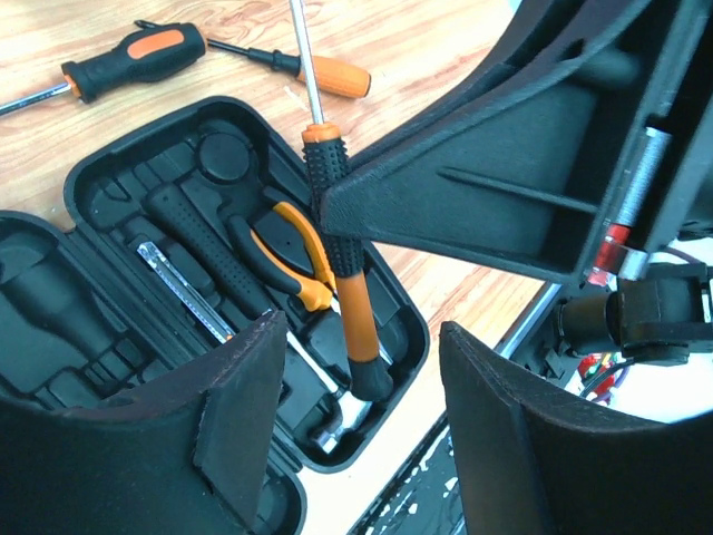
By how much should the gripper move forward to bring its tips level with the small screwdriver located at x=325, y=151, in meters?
about 0.021m
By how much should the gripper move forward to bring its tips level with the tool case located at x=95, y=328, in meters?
about 0.048m
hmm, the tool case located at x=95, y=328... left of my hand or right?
left
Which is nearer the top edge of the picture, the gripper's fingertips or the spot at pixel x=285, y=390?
the gripper's fingertips
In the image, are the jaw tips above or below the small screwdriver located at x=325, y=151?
below
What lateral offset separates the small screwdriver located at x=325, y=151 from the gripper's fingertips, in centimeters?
left: 1.0cm
